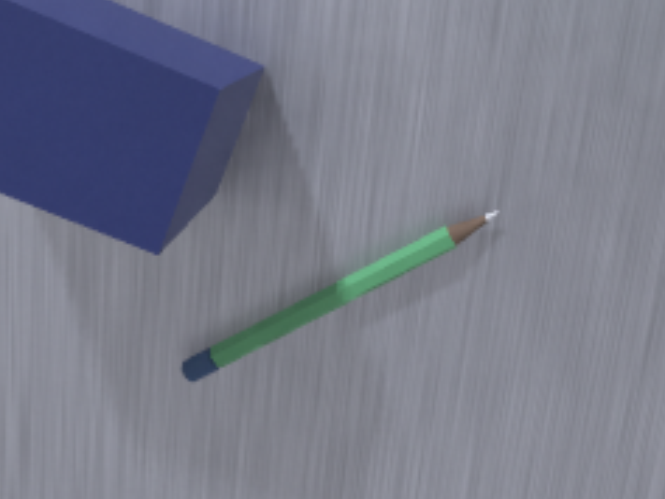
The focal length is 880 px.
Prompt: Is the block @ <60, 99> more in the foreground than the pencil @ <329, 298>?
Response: yes

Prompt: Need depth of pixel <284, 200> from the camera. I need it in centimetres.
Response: 26.8 cm

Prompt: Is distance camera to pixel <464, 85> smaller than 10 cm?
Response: no

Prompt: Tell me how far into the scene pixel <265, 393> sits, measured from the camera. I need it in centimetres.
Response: 28.7 cm

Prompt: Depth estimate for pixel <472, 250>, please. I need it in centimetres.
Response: 26.8 cm

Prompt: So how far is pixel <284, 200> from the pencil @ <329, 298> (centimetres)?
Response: 3.3 cm

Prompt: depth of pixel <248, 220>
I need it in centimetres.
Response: 27.1 cm

